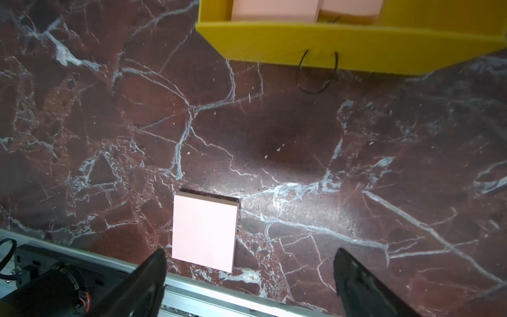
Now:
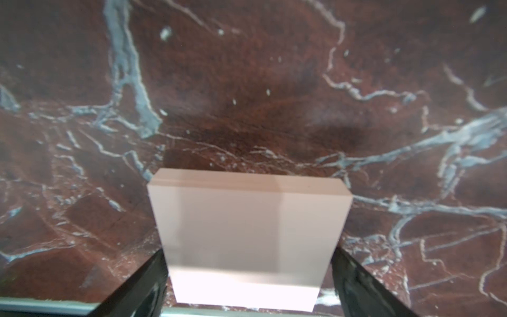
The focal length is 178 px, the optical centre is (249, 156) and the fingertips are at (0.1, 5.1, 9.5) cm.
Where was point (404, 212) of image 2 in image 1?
[266, 221]
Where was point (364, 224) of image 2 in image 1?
[252, 226]
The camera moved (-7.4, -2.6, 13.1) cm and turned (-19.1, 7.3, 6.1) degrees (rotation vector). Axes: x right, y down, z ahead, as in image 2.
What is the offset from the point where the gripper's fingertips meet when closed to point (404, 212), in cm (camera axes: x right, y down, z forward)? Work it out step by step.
Match in image 1: (266, 221)
Lens distortion: small
Corrected for the turn = (266, 221) rotated by (19.1, -7.3, -6.1) degrees = (246, 158)
Shift in x = 246 − 404 = -158 px
Pixels from centre = 246 − 249 = -3 px
Depth = (focal length × move right − pixels from centre × move ahead) / shift = (178 × (-7.4) − (-3) × 13.1) / (-158) = (-1317.2 − (-39.3)) / (-158) = -1277.9 / (-158) = 8.1 cm
Right of the camera ≈ 7.1 cm
Down from the camera ≈ 2.4 cm
Offset = (right, down, depth) − fingertips = (7.1, 2.4, 8.1) − (0.1, 5.1, 9.5) = (7.0, -2.7, -1.4) cm
Would the fingertips close on that exact spot? no
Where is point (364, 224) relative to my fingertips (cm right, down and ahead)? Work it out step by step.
Match in image 1: (252, 226)
Lens distortion: small
Corrected for the turn = (252, 226) rotated by (19.1, -7.3, -6.1) degrees = (234, 164)
Shift in x = 234 − 364 = -130 px
Pixels from centre = 234 − 249 = -15 px
Depth = (focal length × move right − pixels from centre × move ahead) / shift = (178 × (-7.4) − (-15) × 13.1) / (-130) = (-1317.2 − (-196.5)) / (-130) = -1120.7 / (-130) = 8.6 cm
Right of the camera ≈ 5.6 cm
Down from the camera ≈ 3.1 cm
Offset = (right, down, depth) − fingertips = (5.6, 3.1, 8.6) − (0.1, 5.1, 9.5) = (5.5, -2.0, -0.9) cm
Would the fingertips close on that exact spot? no
